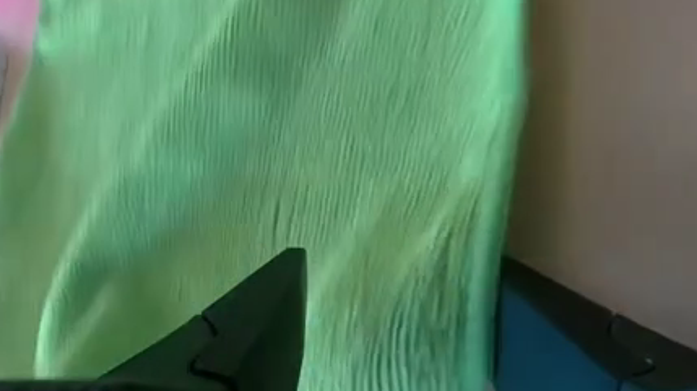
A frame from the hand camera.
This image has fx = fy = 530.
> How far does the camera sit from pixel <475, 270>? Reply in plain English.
Depth: 10.1 centimeters.
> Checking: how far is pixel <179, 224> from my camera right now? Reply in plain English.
Roughly 17.2 centimeters.
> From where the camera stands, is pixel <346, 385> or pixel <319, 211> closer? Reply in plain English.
Pretty sure it's pixel <346, 385>.
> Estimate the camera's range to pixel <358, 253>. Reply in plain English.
Pixel <358, 253> sits about 12.6 centimeters away.
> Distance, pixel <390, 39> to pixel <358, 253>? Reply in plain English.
Roughly 5.6 centimeters in a straight line.
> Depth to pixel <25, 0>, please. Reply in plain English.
Around 32.3 centimeters.
